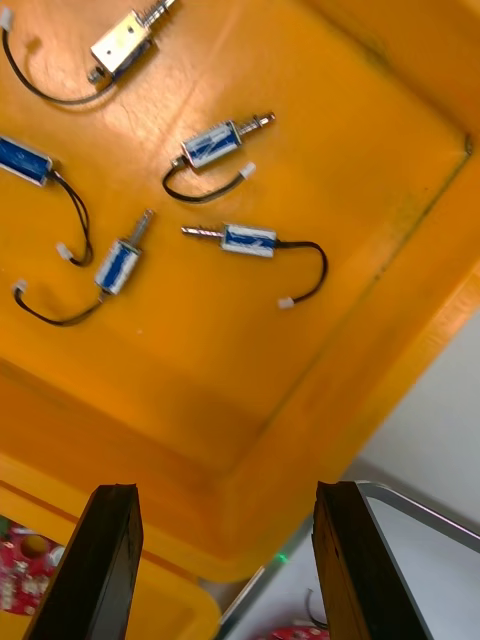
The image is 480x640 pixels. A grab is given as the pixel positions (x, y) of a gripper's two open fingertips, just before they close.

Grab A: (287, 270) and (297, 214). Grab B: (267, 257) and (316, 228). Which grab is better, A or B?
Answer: A

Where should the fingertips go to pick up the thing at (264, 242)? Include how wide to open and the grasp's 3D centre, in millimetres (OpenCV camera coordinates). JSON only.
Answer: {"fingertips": [[252, 271], [262, 208]], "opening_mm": 37, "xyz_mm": [16, -41, 231]}

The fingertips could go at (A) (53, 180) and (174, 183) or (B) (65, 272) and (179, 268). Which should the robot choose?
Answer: B

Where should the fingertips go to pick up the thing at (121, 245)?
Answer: [[101, 233], [156, 266]]

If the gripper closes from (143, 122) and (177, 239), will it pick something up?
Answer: No

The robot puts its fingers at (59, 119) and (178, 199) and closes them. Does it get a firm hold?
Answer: No

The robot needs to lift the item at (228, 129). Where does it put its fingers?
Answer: [[182, 121], [226, 215]]

